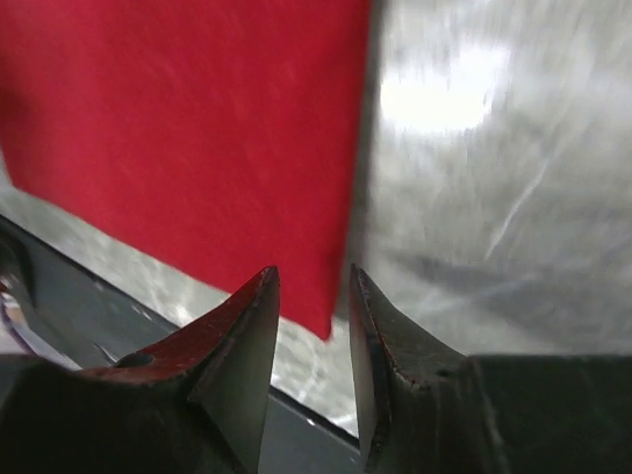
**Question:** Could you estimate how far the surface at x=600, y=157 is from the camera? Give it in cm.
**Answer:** 10.9 cm

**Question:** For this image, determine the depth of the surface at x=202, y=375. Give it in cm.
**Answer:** 7.1 cm

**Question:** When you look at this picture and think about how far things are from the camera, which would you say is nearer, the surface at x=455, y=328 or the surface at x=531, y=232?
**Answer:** the surface at x=531, y=232

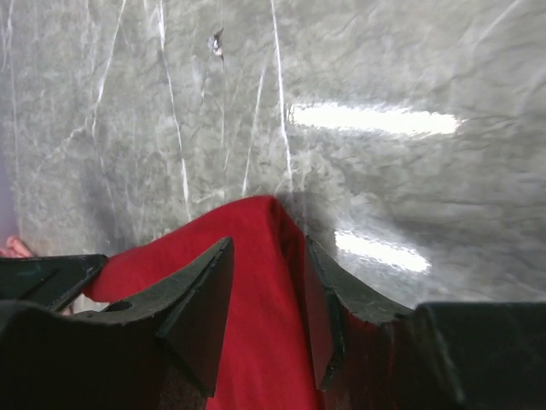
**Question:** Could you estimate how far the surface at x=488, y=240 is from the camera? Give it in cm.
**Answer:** 13.8 cm

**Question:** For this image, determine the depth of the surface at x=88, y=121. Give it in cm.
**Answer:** 33.0 cm

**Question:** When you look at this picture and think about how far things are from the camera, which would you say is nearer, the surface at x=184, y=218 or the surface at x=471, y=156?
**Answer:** the surface at x=471, y=156

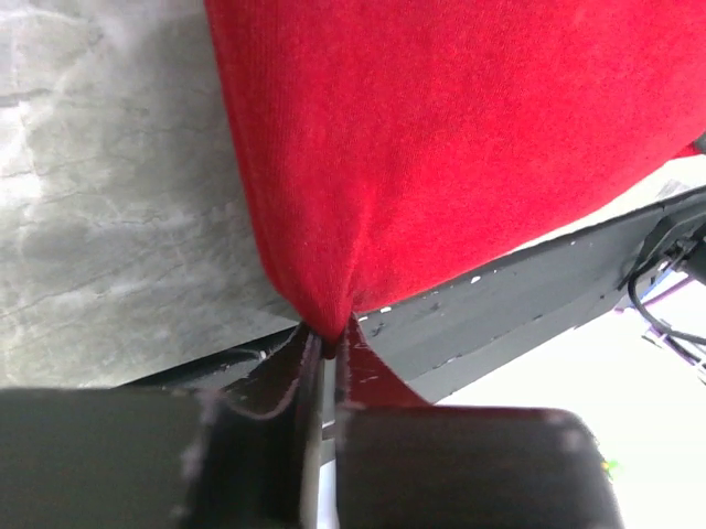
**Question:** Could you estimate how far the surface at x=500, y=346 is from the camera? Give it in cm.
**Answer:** 28.3 cm

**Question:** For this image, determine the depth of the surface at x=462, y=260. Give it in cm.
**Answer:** 16.2 cm

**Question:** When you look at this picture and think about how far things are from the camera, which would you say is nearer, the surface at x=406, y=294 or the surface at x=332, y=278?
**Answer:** the surface at x=332, y=278

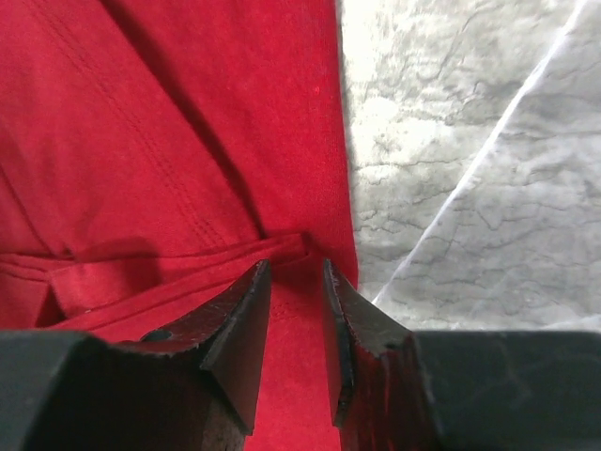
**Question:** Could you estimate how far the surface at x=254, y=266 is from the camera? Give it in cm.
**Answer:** 13.9 cm

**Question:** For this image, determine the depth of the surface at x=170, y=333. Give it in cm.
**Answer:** 7.8 cm

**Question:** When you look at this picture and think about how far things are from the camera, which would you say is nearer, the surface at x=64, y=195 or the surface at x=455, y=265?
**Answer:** the surface at x=455, y=265

